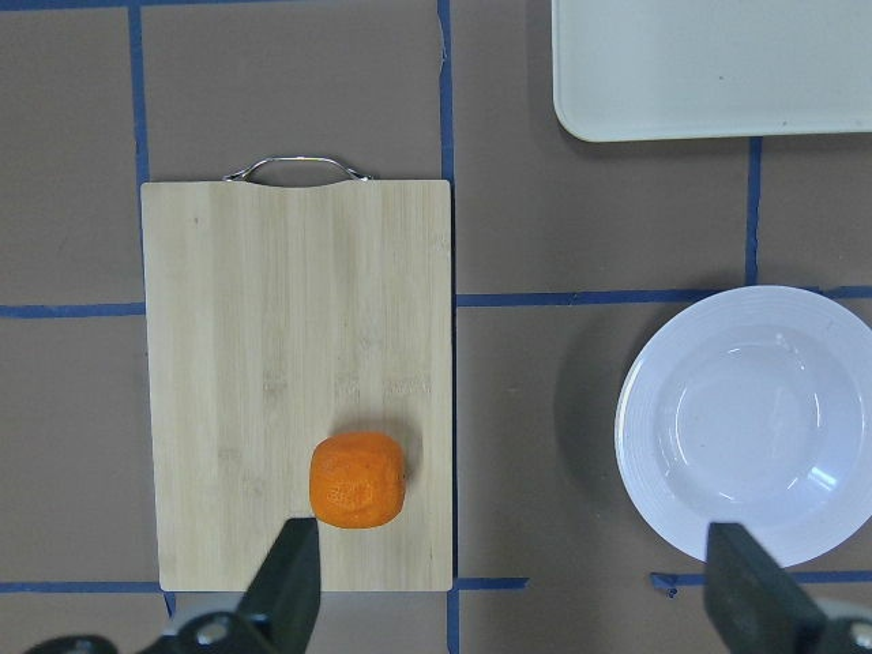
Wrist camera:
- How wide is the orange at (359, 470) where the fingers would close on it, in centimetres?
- 6.8 centimetres
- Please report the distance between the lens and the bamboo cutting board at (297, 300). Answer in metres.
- 0.486 metres
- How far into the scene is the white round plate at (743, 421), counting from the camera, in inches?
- 19.7 inches
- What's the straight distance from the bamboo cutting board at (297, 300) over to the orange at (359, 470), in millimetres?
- 139 millimetres
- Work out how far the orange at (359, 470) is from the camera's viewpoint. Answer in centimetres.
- 44.4 centimetres
